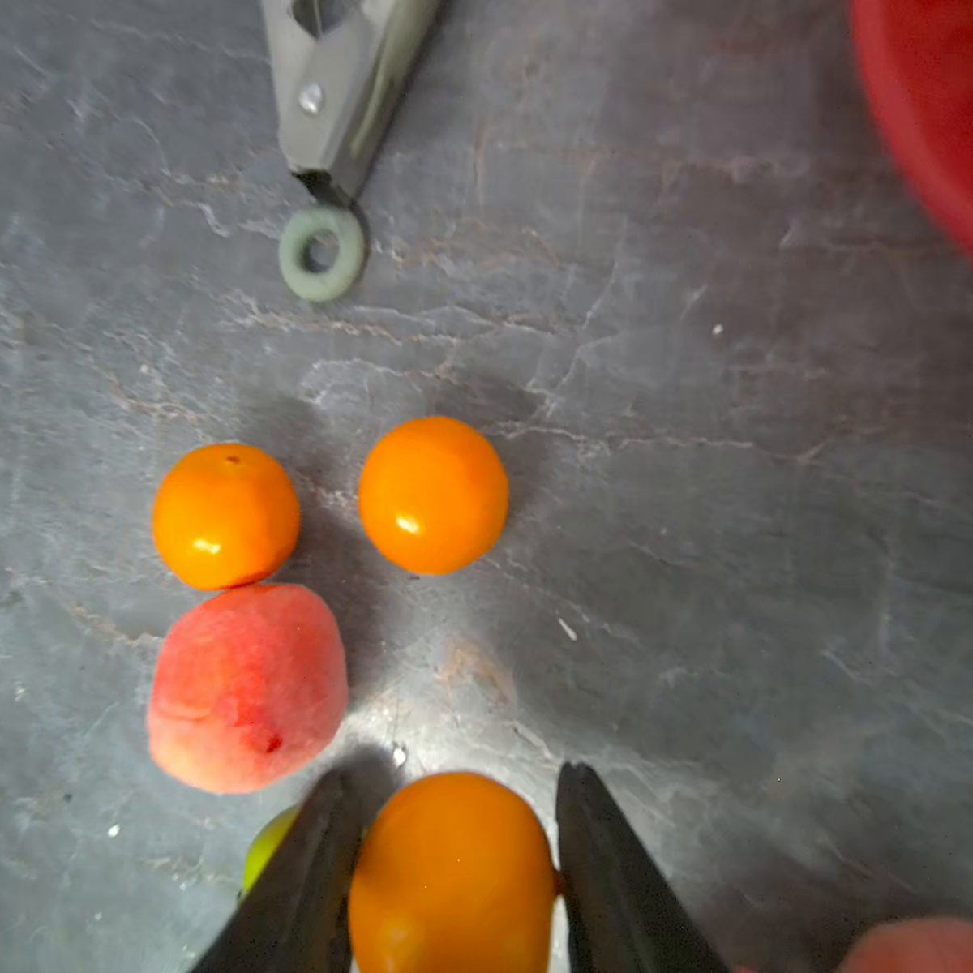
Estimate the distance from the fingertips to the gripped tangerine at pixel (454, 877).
2.0 centimetres

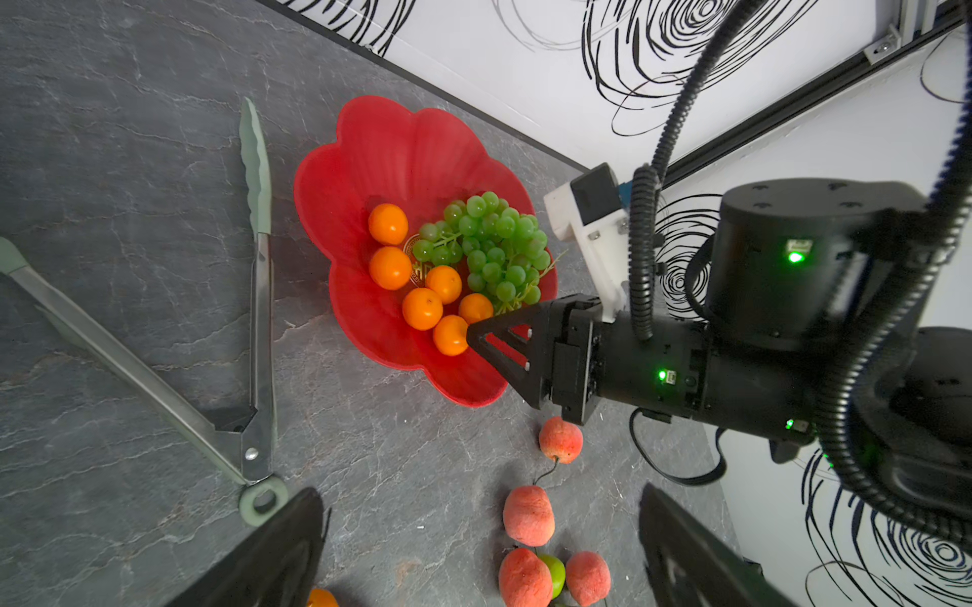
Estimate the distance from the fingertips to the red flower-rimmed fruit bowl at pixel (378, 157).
27.3 centimetres

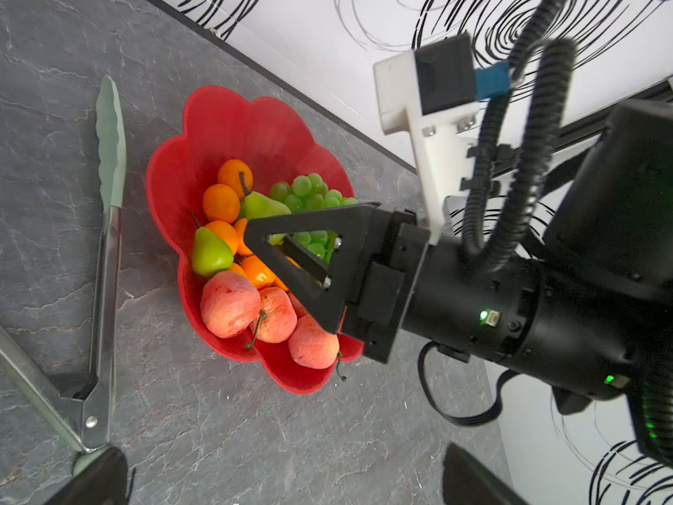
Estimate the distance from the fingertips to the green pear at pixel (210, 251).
17.0 centimetres

